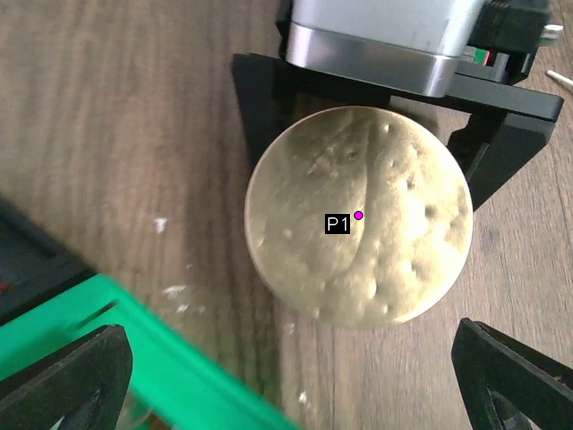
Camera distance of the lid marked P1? 125mm.
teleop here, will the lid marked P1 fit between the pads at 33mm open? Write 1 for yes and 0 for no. 0
